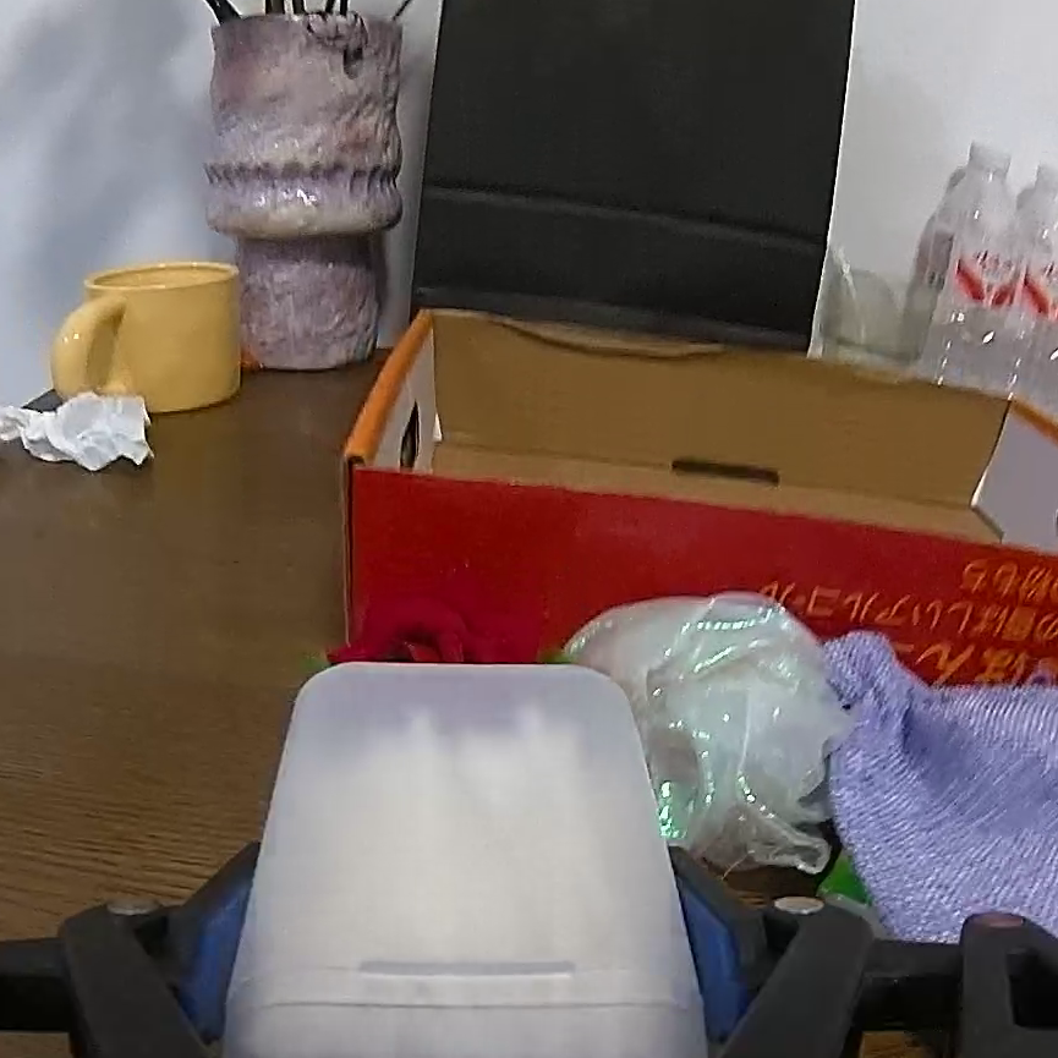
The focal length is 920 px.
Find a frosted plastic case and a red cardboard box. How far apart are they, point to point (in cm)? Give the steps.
Frosted plastic case: pixel (462, 938), depth ≈ 10.4 cm
Red cardboard box: pixel (694, 451), depth ≈ 46.4 cm
Difference in the image plane ≈ 17.9 cm
Depth difference = 46.4 − 10.4 = 36.0 cm
Distance = √(difference in the image plane² + depth difference²) = √(17.9² + 36.0²) = 40.2 cm
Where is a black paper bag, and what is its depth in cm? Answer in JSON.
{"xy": [632, 143], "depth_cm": 49.3}
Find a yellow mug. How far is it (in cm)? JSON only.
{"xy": [157, 330], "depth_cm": 47.5}
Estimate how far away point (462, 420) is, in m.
0.462
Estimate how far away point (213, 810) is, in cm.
23.1
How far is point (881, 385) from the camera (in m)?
0.438
